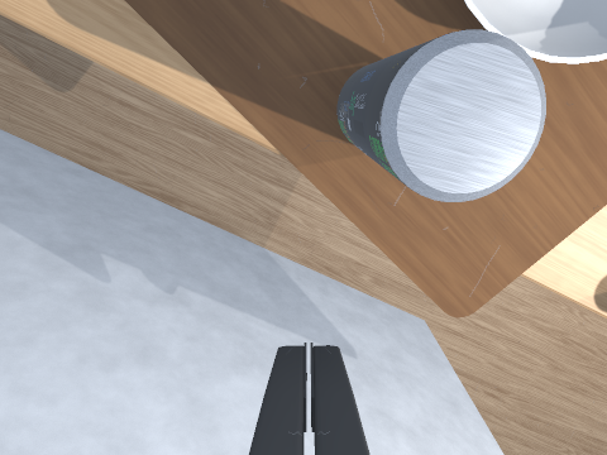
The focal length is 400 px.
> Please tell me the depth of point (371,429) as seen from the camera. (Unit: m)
0.578
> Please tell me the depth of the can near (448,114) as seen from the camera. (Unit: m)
0.121
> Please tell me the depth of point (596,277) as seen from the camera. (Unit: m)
0.292
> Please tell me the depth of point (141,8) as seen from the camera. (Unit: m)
0.228
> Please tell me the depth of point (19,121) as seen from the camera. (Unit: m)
0.900
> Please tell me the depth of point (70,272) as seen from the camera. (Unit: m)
0.578
